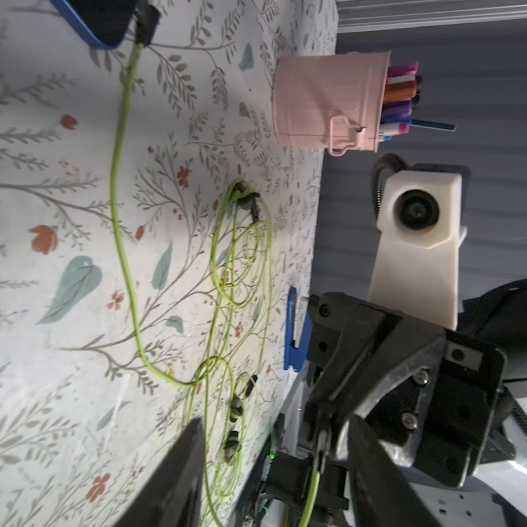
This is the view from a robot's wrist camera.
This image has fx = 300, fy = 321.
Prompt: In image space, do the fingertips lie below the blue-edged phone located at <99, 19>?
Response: yes

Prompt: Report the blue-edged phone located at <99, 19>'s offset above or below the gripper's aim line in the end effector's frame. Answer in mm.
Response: up 118 mm

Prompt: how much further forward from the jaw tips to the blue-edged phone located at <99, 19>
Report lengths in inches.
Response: 3.6 in

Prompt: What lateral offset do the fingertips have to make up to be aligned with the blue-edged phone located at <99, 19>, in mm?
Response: left 72 mm

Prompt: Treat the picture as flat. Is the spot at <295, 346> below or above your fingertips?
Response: above

